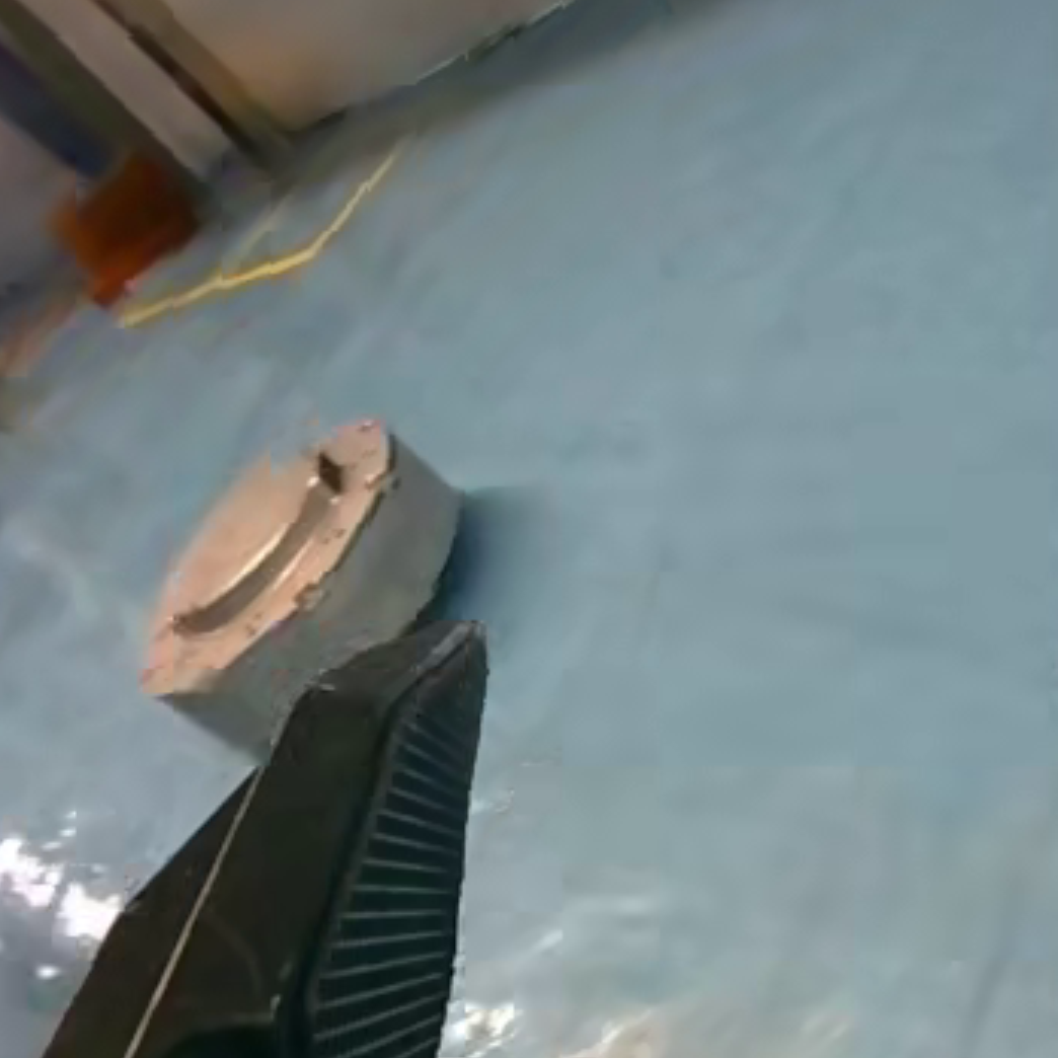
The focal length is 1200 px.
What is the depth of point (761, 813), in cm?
21.8
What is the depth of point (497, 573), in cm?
33.4
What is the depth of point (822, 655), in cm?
23.6
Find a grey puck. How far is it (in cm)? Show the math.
Pixel: (299, 585)
Opposite edges: (170, 704), (417, 457)
Size in pixels = √((417 − 170)² + (704 − 457)²) = 349 px
Actual size ≈ 9.5 cm
Depth = focal length × actual size / size in pixels = 1200 × 9.5 / 349 = 32.7 cm
